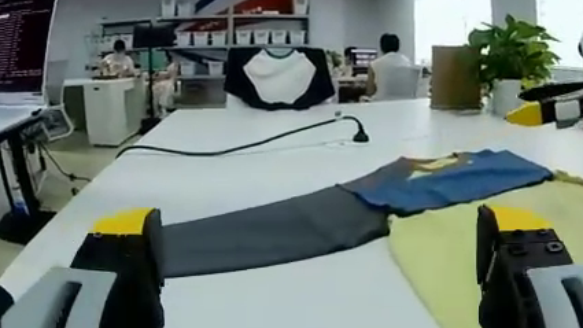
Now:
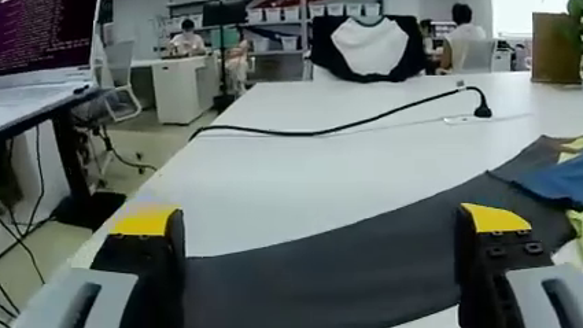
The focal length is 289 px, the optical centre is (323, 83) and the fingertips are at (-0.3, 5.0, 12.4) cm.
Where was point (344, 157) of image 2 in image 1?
[233, 172]
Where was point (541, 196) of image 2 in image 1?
[370, 204]
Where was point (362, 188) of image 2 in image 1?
[238, 192]
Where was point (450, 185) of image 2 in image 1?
[302, 193]
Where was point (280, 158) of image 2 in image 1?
[184, 174]
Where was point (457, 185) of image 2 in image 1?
[308, 193]
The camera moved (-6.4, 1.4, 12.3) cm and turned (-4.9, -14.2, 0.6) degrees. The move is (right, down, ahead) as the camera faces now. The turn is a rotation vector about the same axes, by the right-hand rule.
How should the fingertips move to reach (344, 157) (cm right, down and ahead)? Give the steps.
In image 1: (233, 172)
Lens distortion: too large to triangulate
Estimated depth: about 37.3 cm
Right of the camera: about 2.9 cm
Down from the camera: about 9.8 cm
Offset = (right, down, depth) - fingertips = (2.9, 9.8, 37.3) - (-0.3, 5.0, 12.4) = (3.2, 4.8, 24.9) cm
Is that point where the fingertips would close? no
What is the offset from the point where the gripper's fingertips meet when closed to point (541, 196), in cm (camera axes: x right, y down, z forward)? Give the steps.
In image 1: (370, 204)
Lens distortion: too large to triangulate
Estimated depth: about 20.6 cm
Right of the camera: about 21.3 cm
Down from the camera: about 11.1 cm
Offset = (right, down, depth) - fingertips = (21.3, 11.1, 20.6) - (-0.3, 5.0, 12.4) = (21.6, 6.1, 8.2) cm
Is that point where the fingertips would close? no
